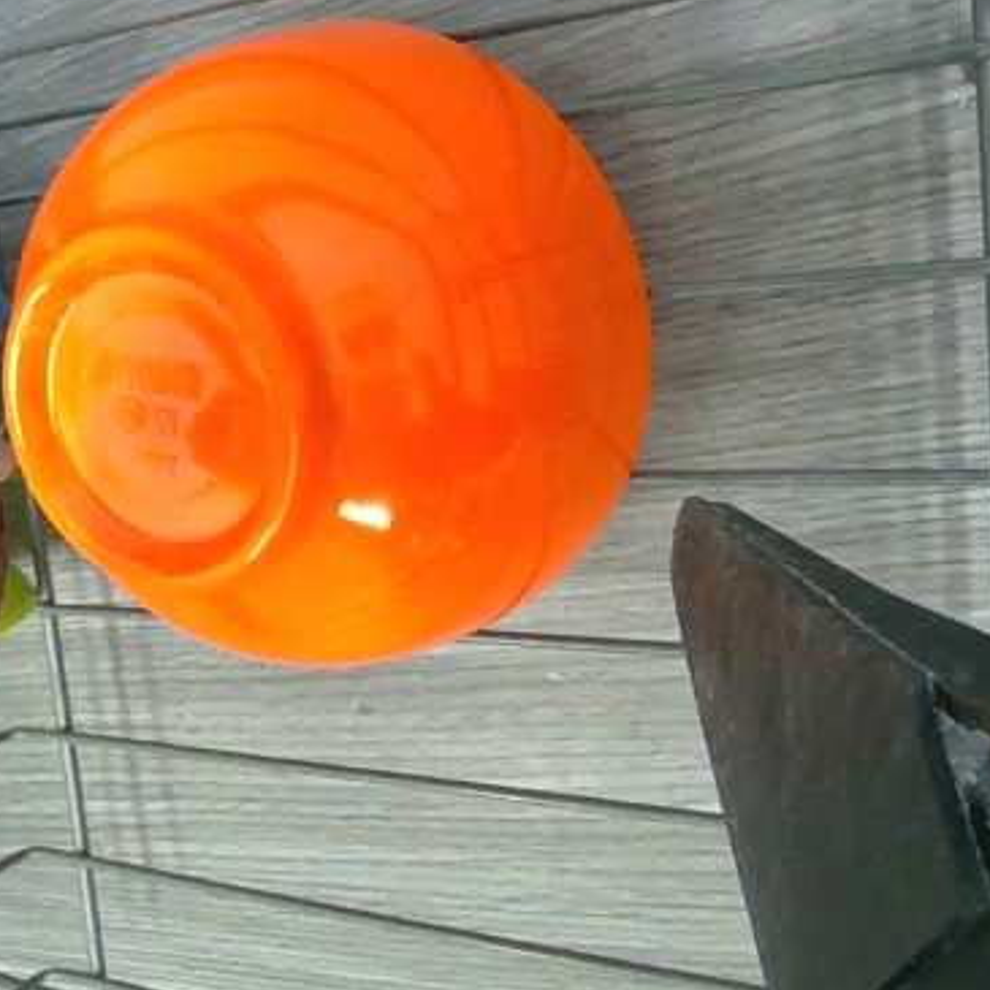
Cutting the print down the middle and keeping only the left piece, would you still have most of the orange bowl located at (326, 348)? yes
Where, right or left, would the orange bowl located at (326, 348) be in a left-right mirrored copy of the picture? right
